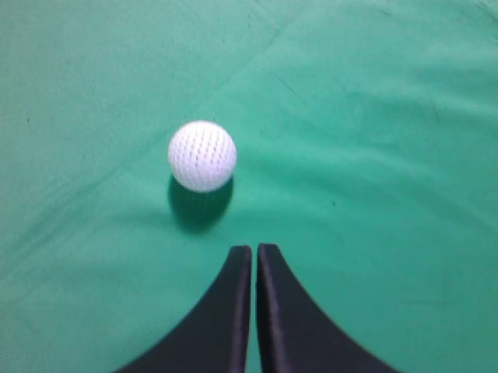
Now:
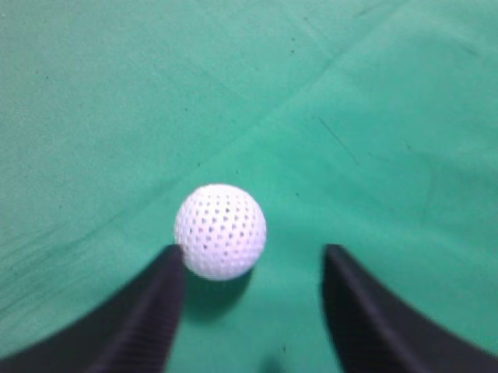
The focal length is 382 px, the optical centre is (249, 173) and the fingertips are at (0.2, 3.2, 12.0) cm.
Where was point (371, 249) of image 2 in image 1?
[321, 168]
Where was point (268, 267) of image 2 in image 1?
[243, 188]
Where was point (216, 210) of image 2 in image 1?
[194, 139]
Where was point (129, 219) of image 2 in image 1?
[136, 161]
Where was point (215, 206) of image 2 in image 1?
[193, 136]
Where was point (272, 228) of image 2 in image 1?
[244, 159]
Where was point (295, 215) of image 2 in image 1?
[261, 147]
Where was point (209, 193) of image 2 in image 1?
[190, 128]
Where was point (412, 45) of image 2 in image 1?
[340, 12]
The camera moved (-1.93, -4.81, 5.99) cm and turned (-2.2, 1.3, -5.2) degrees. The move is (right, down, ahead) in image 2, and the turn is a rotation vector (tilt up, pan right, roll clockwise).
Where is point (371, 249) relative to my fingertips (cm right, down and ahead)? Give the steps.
In image 1: (321, 168)
Lens distortion: small
Corrected for the turn = (321, 168) rotated by (2.2, -1.3, 5.2) degrees = (313, 160)
Shift in y = 160 - 249 = -89 px
Pixels from centre = 160 - 173 = -13 px
Depth = (focal length · move down - pixels from centre · move ahead) / shift = (382 · (-4.81) - (-13) · 5.99) / (-89) = (-1837.42 - (-77.87)) / (-89) = -1759.55 / (-89) = 19.8 cm
Right of the camera = (x - centre x) · depth / focal length = (371 - 249) · 19.8 / 382 = 6.3 cm
Down from the camera = (y - centre y) · depth / focal length = (249 - 173) · 19.8 / 382 = 3.9 cm
Offset = (right, down, depth) - fingertips = (6.3, 3.9, 19.8) - (0.2, 3.2, 12.0) = (6.1, 0.7, 7.8) cm
Between the fingers? no
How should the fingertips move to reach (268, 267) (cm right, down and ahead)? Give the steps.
In image 1: (243, 188)
Lens distortion: small
Corrected for the turn = (243, 188) rotated by (2.2, -1.3, 5.2) degrees = (234, 172)
Shift in y = 172 - 267 = -95 px
Pixels from centre = 172 - 173 = -1 px
Depth = (focal length · move down - pixels from centre · move ahead) / shift = (382 · (-4.81) - (-1) · 5.99) / (-95) = (-1837.42 - (-5.99)) / (-95) = -1831.43 / (-95) = 19.3 cm
Right of the camera = (x - centre x) · depth / focal length = (268 - 249) · 19.3 / 382 = 1.0 cm
Down from the camera = (y - centre y) · depth / focal length = (267 - 173) · 19.3 / 382 = 4.7 cm
Offset = (right, down, depth) - fingertips = (1.0, 4.7, 19.3) - (0.2, 3.2, 12.0) = (0.8, 1.5, 7.3) cm
Between the fingers? no
